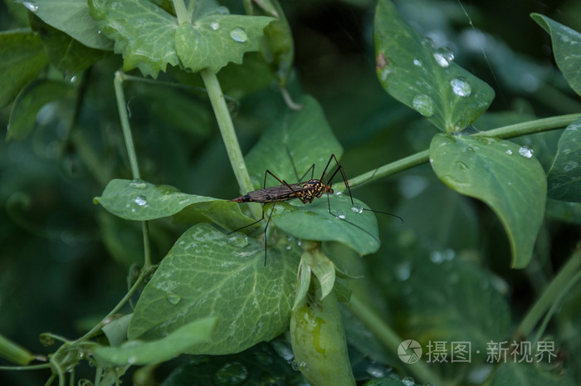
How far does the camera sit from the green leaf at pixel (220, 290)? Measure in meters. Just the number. 0.133
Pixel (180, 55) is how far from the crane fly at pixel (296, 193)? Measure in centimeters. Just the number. 3.4
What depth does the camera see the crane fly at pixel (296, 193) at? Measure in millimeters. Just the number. 153
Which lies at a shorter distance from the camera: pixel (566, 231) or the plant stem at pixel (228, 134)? plant stem at pixel (228, 134)
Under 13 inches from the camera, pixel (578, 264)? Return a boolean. true
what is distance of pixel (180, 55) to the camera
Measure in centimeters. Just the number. 14.1
